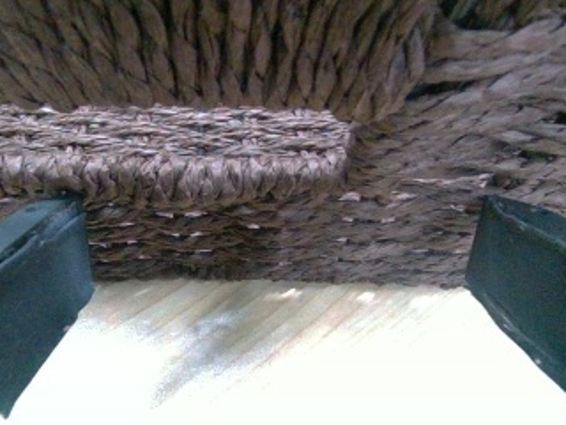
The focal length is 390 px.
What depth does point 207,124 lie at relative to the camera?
0.17 meters

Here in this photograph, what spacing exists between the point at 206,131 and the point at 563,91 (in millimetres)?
132

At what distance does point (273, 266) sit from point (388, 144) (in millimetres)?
71

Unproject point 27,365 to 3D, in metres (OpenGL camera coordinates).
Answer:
(-0.044, -0.026, -0.062)

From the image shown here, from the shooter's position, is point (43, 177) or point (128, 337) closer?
point (43, 177)

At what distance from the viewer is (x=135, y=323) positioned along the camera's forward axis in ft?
0.43

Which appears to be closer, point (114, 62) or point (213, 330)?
point (114, 62)

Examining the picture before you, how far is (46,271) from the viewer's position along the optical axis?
6.7cm

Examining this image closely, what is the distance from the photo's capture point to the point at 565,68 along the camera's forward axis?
65mm

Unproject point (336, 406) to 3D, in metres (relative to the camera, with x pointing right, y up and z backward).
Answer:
(0.017, -0.062, -0.124)

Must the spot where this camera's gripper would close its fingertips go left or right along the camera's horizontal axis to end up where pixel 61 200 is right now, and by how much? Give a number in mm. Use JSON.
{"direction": "left", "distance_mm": 42}

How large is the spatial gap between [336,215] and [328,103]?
57 mm

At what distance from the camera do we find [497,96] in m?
0.07

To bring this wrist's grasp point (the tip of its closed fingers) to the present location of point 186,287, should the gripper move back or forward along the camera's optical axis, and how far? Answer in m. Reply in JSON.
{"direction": "forward", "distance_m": 0.032}

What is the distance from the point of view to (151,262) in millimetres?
132

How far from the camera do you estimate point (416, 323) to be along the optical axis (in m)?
0.14

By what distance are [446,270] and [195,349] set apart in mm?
90

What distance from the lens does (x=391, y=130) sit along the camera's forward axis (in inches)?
2.94

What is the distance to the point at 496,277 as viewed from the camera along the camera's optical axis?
0.274ft

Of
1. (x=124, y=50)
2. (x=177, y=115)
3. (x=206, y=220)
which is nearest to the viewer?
(x=124, y=50)

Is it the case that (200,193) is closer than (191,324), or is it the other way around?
(200,193)

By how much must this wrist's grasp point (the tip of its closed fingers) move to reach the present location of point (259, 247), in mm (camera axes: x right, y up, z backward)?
(-5, -16, -21)

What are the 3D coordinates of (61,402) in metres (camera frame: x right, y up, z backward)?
(-0.071, -0.061, -0.116)

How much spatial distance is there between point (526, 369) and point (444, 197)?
0.08 m

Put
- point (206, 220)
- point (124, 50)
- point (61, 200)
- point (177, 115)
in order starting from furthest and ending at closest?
point (177, 115), point (206, 220), point (61, 200), point (124, 50)

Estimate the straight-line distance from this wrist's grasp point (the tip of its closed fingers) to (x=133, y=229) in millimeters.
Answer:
47

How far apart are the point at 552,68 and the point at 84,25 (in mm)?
71
